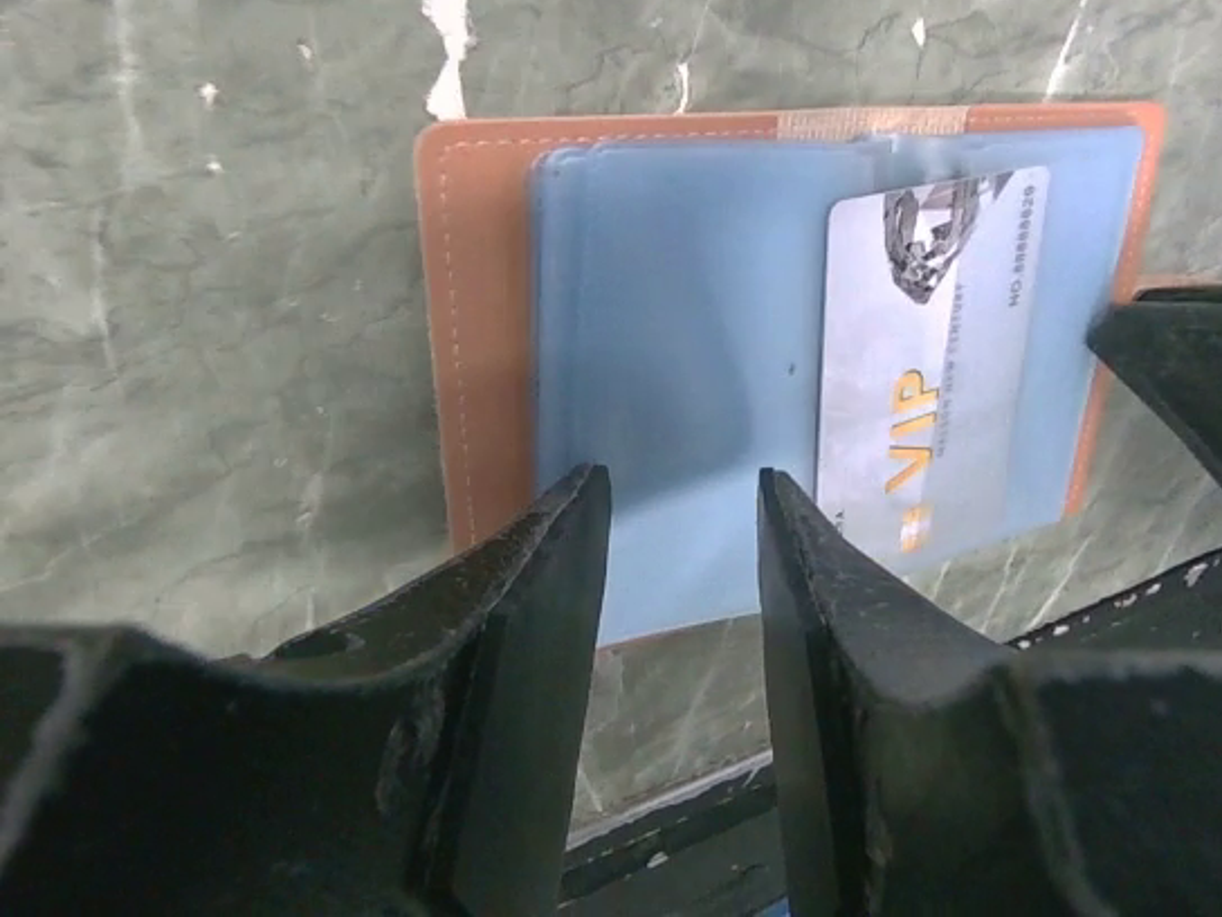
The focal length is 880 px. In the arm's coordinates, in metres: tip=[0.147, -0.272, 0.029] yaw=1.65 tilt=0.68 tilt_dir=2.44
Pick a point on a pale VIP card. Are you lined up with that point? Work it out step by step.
Pale VIP card: at (931, 264)
Spot straight below the gripper: (681, 455)
Error right in the picture ≈ 0.049 m
Error up in the picture ≈ 0.032 m
Picture right, in the arm's axes = (cos(yaw), sin(yaw)) = (cos(1.65), sin(1.65)) = (-0.079, 0.997)
Picture up, in the arm's axes = (-sin(yaw), cos(yaw)) = (-0.997, -0.079)
Move = error right × picture right + error up × picture up = 0.049 × (-0.079, 0.997) + 0.032 × (-0.997, -0.079) = (-0.036, 0.046) m
Target = tip + move = (0.147, -0.272) + (-0.036, 0.046) = (0.111, -0.226) m
Length of the move = √((-0.036)² + 0.046²) = 0.058 m
Lined up (within 0.02 m)? 0.058 ≥ 0.02, so no
